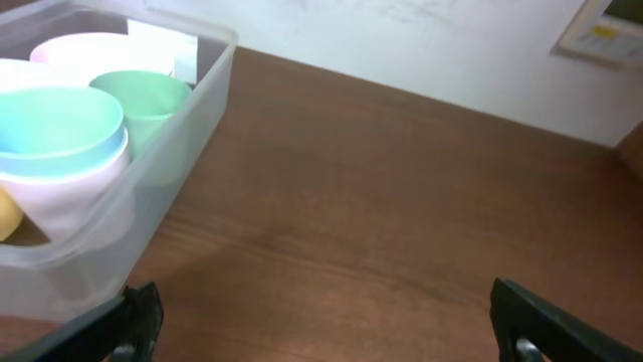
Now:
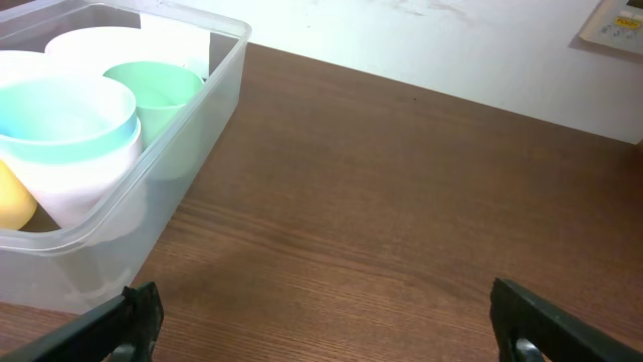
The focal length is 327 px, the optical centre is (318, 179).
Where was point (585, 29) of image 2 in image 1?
[564, 37]
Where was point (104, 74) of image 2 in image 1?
[91, 84]
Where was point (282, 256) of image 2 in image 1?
[269, 262]
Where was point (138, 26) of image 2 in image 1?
[125, 32]
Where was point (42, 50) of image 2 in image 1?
[27, 58]
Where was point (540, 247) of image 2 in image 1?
[520, 250]
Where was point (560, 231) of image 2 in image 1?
[540, 234]
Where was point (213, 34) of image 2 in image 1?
[201, 40]
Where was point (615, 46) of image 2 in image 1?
[593, 54]
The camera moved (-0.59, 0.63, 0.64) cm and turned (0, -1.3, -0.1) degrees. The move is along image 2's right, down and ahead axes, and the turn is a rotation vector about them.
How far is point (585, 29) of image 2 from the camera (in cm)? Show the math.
In image 1: (564, 37)
Lens distortion: small
Corrected for the turn = (564, 37) rotated by (0, 1.3, 0.1) degrees = (576, 35)
Parallax in x = 576 − 585 = -9 px, too small to triangulate
Depth ≈ 48.6 cm
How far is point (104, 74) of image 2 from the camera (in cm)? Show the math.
In image 1: (91, 84)
Lens distortion: small
Corrected for the turn = (91, 84) rotated by (0, 1.3, 0.1) degrees = (102, 85)
Parallax in y = 85 − 74 = 11 px
Pixels from centre = 85 − 179 = -94 px
Depth = (focal length × move down − pixels from centre × move ahead) ÷ parallax = (327 × 0.63 − (-94) × 0.64) ÷ 11 = (206.01 − (-60.16)) ÷ 11 = 266.17 ÷ 11 = 24.2 cm
